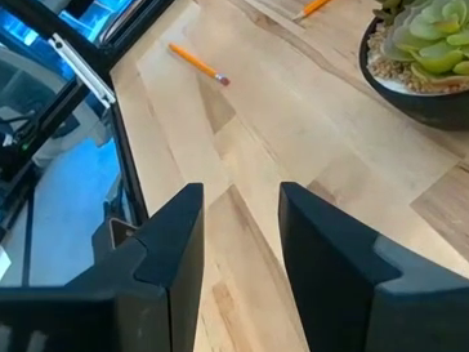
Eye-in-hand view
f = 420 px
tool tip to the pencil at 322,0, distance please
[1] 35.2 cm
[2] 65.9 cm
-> [1]
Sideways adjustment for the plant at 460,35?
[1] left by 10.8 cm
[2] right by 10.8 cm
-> [2]
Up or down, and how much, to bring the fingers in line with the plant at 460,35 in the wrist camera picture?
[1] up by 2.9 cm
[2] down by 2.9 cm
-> [1]
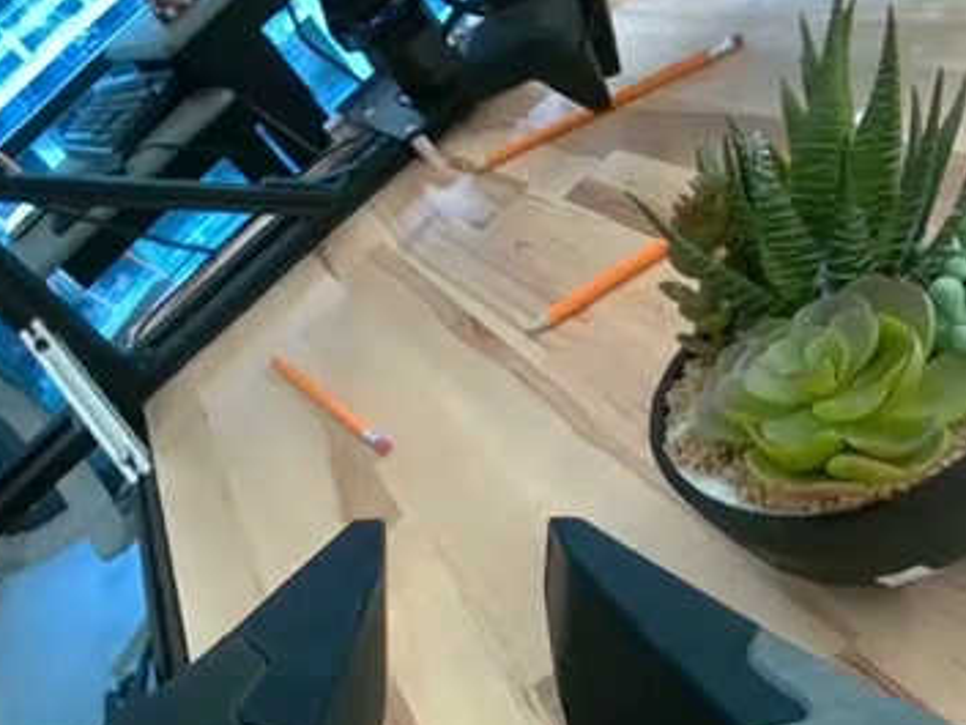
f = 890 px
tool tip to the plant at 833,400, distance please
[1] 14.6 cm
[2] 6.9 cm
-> [1]
